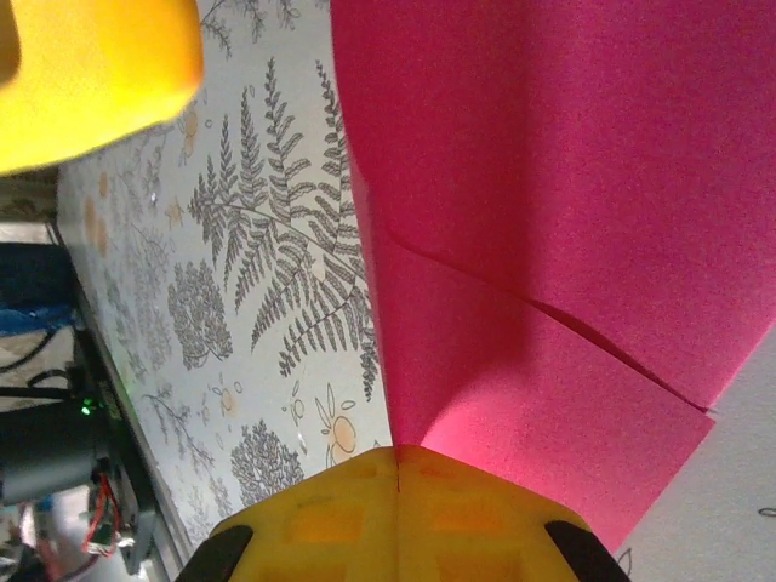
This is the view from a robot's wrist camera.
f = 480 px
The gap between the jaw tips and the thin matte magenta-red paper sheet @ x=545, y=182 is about 6.2 centimeters.
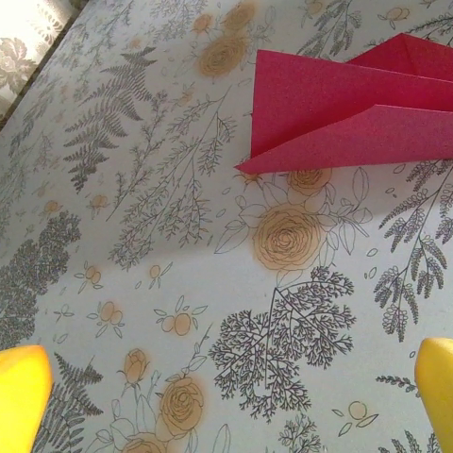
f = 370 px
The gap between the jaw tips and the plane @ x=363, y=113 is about 12.2 centimeters.
